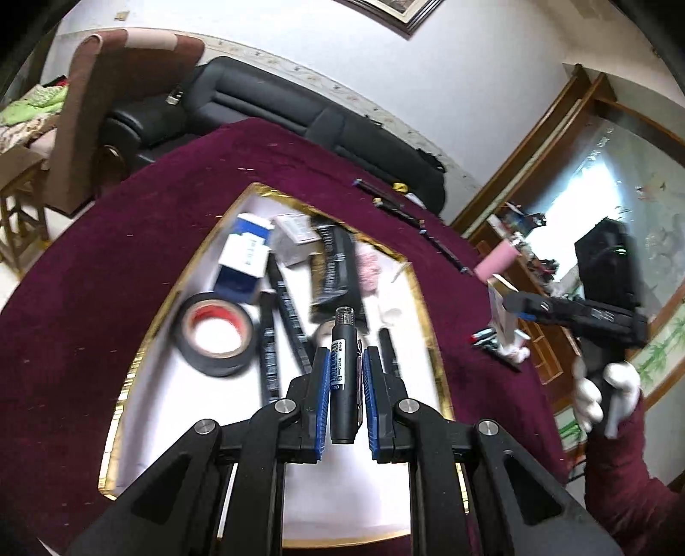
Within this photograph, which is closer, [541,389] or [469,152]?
[541,389]

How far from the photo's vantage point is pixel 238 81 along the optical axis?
1032mm

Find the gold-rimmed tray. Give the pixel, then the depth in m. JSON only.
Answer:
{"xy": [433, 342], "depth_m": 0.260}

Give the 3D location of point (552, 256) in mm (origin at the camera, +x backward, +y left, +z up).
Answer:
(-1150, -1211, 189)

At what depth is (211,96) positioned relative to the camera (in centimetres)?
103.3

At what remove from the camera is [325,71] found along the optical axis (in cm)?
123.5

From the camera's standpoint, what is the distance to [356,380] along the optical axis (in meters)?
0.11

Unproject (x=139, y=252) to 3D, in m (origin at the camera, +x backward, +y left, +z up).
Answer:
(-0.174, 0.175, 0.031)

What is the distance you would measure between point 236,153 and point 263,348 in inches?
14.35

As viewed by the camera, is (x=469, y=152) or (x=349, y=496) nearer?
(x=349, y=496)

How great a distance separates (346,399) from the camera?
0.10 meters

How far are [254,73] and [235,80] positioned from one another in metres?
0.12

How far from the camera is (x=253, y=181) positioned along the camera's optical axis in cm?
35.2

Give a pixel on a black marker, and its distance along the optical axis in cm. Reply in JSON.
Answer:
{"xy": [343, 377], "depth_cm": 10.9}

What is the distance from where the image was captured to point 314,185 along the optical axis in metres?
0.46

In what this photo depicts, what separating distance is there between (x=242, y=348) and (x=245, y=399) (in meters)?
0.04

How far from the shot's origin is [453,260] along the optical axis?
620mm

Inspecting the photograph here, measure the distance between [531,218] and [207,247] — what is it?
162.3cm
